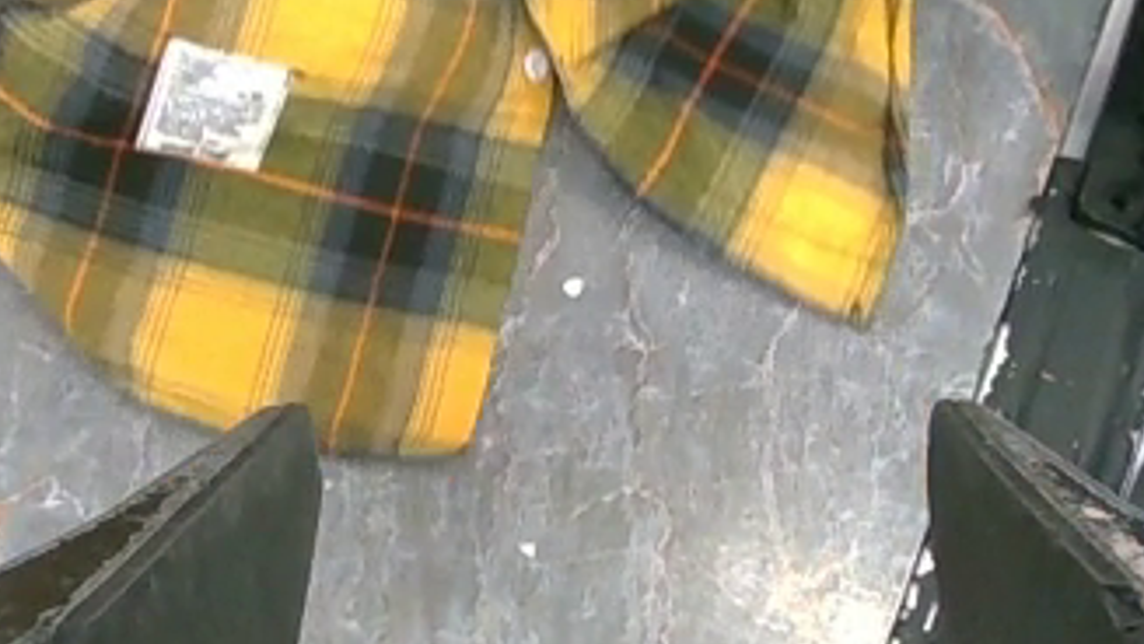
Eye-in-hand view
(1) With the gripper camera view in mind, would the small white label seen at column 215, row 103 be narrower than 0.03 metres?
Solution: No
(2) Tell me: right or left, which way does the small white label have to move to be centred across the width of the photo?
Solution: Right
